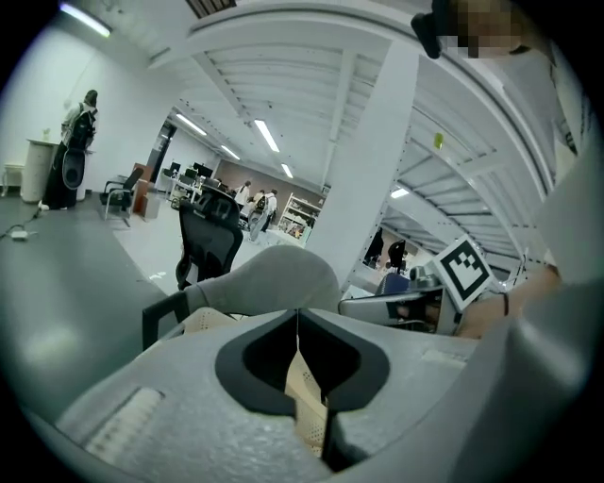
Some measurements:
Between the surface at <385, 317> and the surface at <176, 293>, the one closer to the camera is the surface at <385, 317>.
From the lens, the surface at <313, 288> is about 0.445 m away.
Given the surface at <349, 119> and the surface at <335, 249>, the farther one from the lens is the surface at <349, 119>.
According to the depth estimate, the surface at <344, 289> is 0.659 m from the camera.
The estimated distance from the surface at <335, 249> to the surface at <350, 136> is 2.605 m.
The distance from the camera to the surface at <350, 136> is 2.153 m.
